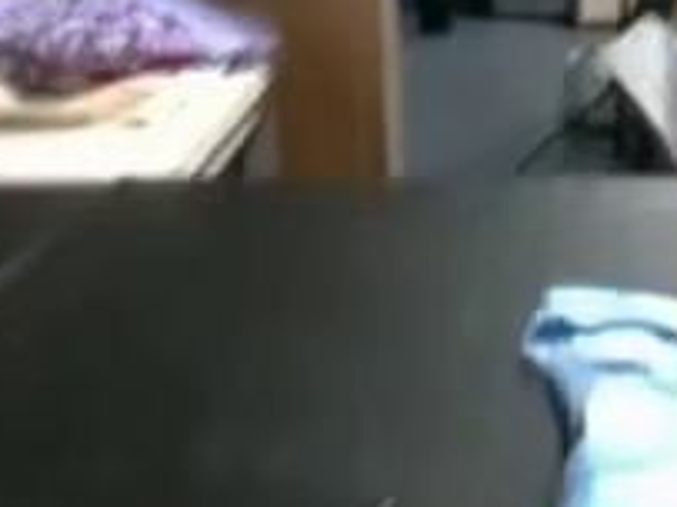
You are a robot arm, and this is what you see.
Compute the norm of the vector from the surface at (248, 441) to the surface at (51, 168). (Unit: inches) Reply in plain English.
About 17.3 inches apart.
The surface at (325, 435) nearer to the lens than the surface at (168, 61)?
yes
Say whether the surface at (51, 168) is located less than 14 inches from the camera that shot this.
no
